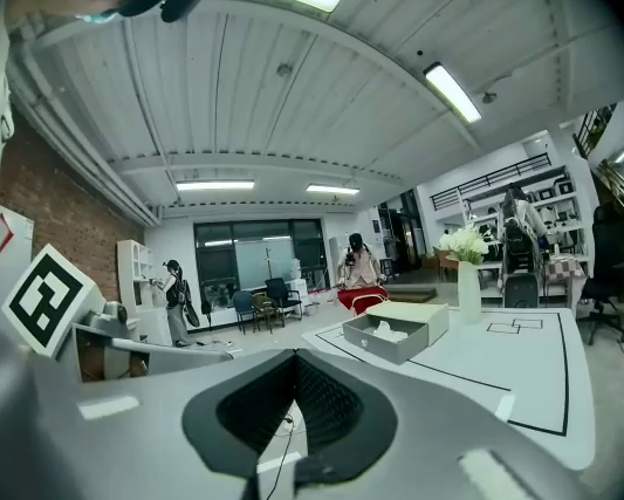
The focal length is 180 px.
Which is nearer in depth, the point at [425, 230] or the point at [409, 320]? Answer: point at [409, 320]
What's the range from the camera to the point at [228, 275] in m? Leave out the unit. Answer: 3.80
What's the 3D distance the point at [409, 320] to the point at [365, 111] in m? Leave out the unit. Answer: 2.37
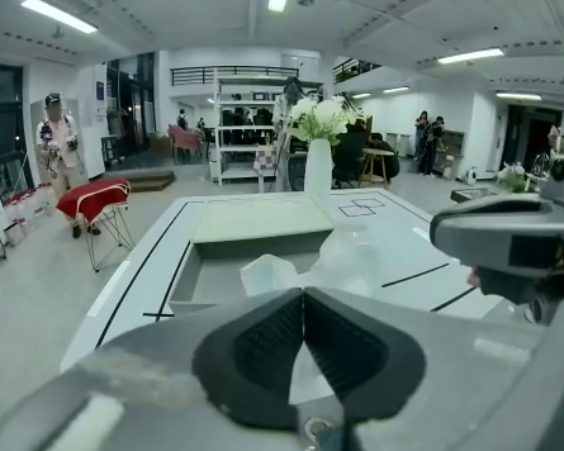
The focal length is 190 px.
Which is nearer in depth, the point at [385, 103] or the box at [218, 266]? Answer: box at [218, 266]
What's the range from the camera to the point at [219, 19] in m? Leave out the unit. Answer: 1.81
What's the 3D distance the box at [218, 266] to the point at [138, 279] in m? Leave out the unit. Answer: 0.14
